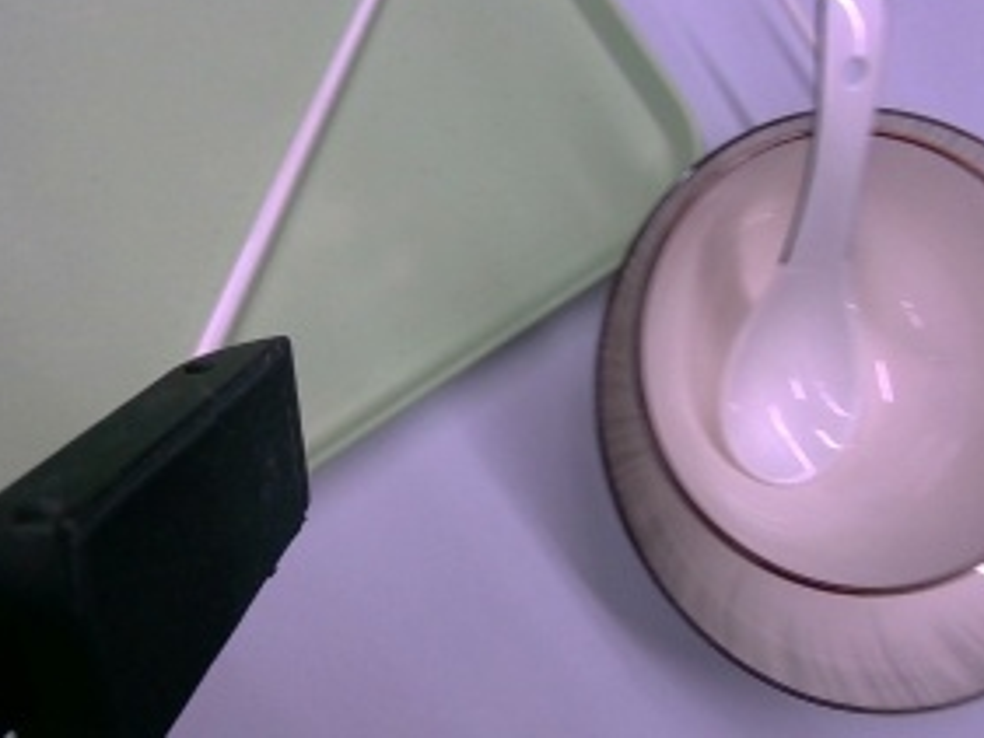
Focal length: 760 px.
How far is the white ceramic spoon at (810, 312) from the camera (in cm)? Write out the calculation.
Physical span ≈ 12.9 cm
Edges: (768, 481), (885, 16)
Span in the image = √((885 - 768)² + (481 - 16)²) = 479 px
Depth = focal length × physical span / span in the image = 760 × 12.9 / 479 = 20.5 cm
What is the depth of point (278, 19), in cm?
23.9
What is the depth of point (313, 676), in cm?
21.5
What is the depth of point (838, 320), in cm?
21.7
